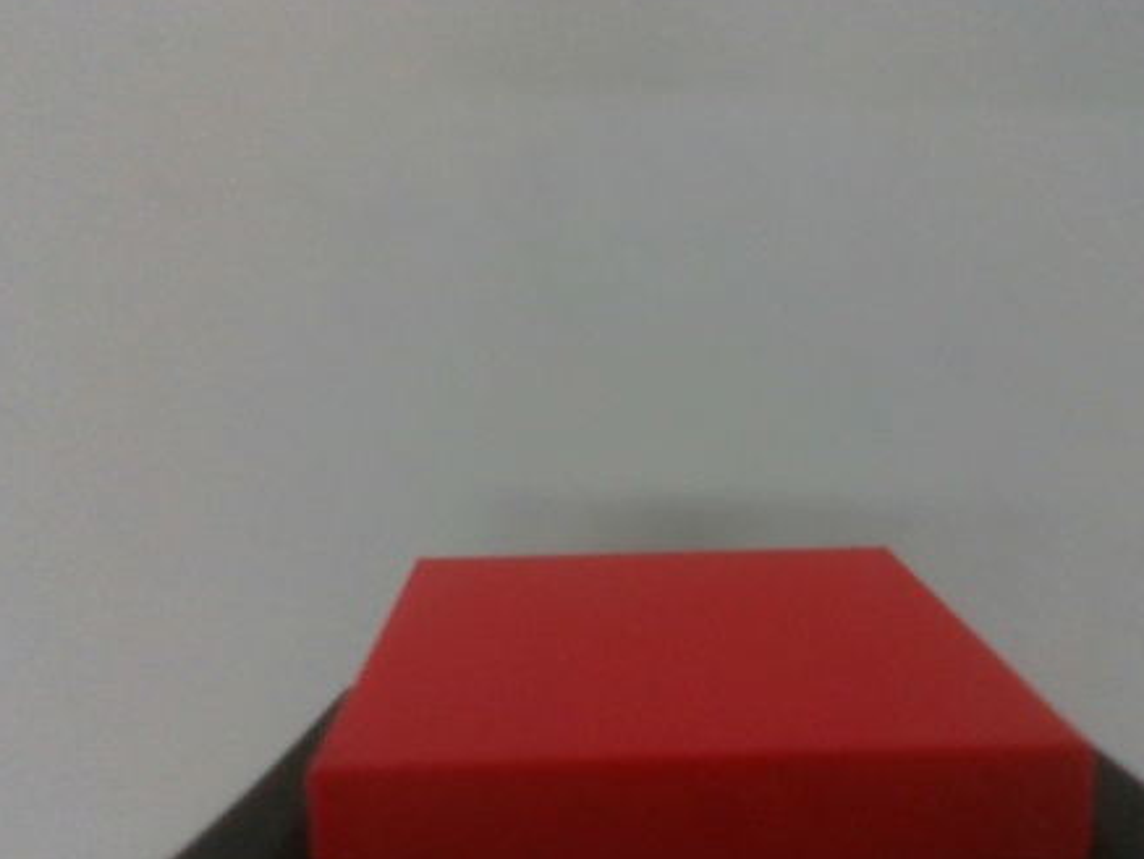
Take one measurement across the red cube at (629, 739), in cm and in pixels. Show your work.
Actual span ≈ 6.3 cm
Opposite edges: (325, 739), (1082, 739)
Span in pixels = 1082 - 325 = 757 px
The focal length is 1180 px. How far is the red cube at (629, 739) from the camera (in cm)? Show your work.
Depth = focal length · actual span / span in pixels = 1180 · 6.3 / 757 = 9.8 cm
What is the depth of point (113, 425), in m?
0.242
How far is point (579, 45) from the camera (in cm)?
24.6
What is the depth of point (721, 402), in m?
0.249
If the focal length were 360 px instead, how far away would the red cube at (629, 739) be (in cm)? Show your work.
Depth = focal length · actual span / span in pixels = 360 · 6.3 / 757 = 3.0 cm
